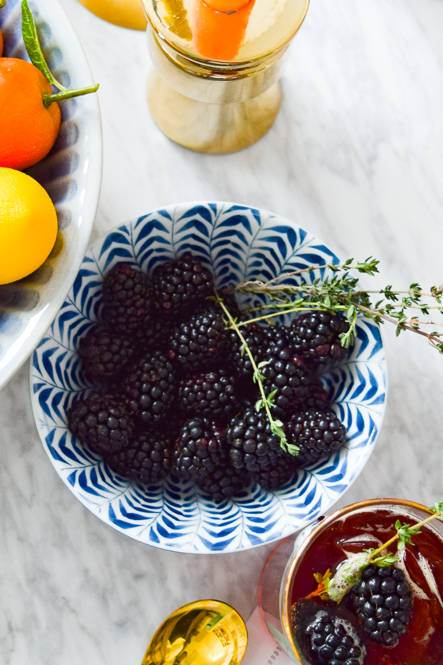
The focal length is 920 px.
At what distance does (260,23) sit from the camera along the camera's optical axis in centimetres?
53

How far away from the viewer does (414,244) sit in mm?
675

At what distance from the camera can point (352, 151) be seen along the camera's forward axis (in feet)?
2.24

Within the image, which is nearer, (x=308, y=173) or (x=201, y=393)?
(x=201, y=393)

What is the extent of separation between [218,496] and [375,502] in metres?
0.10

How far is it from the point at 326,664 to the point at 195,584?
5.0 inches

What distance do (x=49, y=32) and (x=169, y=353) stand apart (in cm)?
21

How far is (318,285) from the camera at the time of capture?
0.57m

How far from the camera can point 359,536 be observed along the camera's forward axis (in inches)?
23.0

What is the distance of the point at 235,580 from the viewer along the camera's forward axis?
2.12 feet

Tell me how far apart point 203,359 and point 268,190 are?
0.16 meters

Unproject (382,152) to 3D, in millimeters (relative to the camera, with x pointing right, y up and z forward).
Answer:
(121, 135, 685)

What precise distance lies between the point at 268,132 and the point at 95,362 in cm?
23

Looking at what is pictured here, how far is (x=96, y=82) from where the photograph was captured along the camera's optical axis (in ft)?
2.10

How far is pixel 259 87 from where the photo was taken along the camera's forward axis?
0.57 metres

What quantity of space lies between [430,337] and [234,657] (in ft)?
0.81

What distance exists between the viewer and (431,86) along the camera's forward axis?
2.27ft

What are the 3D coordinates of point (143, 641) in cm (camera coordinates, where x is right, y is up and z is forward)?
(-5, -21, 64)

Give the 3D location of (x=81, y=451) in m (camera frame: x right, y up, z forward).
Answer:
(-0.09, -0.07, 0.58)

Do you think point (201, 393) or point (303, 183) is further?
point (303, 183)

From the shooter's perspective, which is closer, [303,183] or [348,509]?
[348,509]
